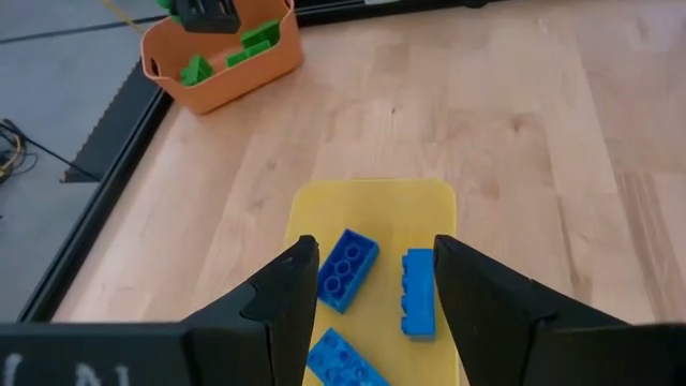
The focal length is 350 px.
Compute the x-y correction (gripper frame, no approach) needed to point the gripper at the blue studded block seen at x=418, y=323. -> 4.0 cm to the right, 11.0 cm down
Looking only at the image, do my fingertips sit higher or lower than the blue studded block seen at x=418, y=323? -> higher
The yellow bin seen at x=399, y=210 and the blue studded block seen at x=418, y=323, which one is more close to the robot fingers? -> the blue studded block
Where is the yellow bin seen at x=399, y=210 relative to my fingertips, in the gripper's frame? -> 3.5 cm to the right, 5.8 cm down, 17.9 cm forward
